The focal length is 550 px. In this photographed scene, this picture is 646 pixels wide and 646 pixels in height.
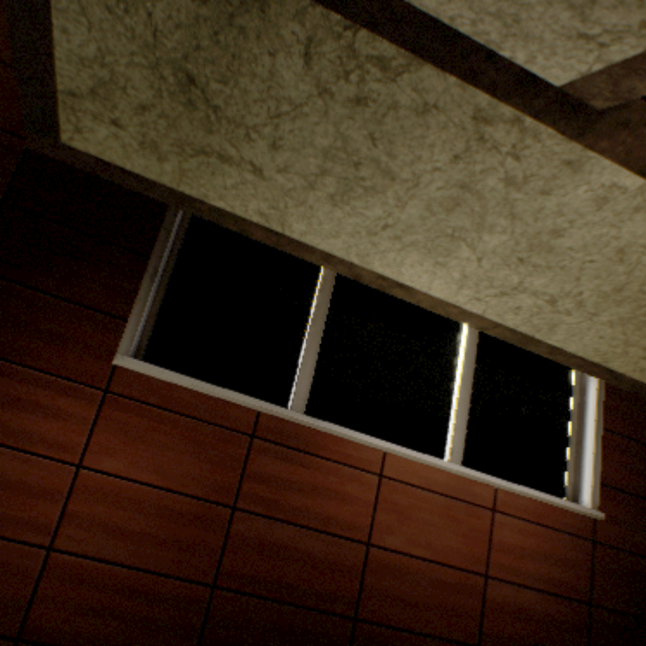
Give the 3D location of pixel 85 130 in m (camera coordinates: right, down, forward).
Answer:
(-1.49, -1.17, 3.56)

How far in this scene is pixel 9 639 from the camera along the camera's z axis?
9.00ft

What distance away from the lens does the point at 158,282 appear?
396cm

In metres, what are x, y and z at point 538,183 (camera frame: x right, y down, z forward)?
(1.17, -0.73, 3.24)

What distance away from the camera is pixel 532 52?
246 centimetres

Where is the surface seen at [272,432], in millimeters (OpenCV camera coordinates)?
(-362, 781, 3759)

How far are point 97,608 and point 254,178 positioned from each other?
2.79m

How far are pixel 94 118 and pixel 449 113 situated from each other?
2079 millimetres

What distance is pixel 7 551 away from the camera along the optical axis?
2.90 m

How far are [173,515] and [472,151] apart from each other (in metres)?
2.73

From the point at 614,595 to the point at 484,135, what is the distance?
377cm

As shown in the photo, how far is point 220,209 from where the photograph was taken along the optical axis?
401cm

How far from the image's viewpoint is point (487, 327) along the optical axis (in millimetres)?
4703

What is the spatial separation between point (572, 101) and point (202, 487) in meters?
2.90

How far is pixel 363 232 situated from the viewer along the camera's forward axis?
3.91m

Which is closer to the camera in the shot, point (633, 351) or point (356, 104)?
point (356, 104)

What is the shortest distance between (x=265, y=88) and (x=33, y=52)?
50.4 inches

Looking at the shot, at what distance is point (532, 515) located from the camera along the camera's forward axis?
4.35 meters

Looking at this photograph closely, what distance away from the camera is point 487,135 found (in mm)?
3016

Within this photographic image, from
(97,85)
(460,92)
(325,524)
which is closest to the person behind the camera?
(460,92)

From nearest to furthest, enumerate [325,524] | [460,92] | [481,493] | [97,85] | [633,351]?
[460,92]
[97,85]
[325,524]
[481,493]
[633,351]

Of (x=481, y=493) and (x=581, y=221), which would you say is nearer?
(x=581, y=221)

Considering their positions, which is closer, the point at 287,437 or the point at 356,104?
the point at 356,104
